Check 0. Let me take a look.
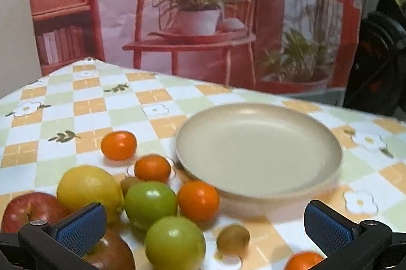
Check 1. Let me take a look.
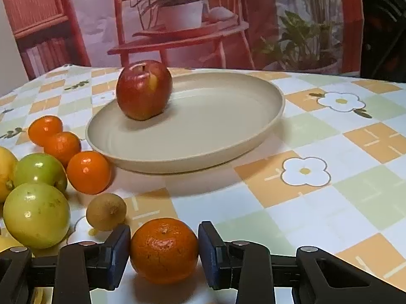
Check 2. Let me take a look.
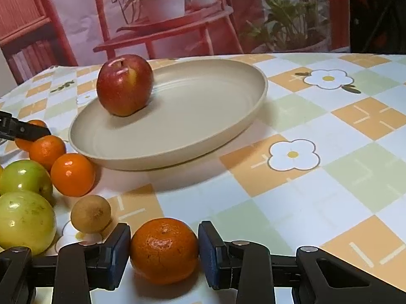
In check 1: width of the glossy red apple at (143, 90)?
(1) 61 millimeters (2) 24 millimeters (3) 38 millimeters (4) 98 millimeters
1
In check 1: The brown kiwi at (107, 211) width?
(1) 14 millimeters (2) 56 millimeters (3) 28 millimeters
3
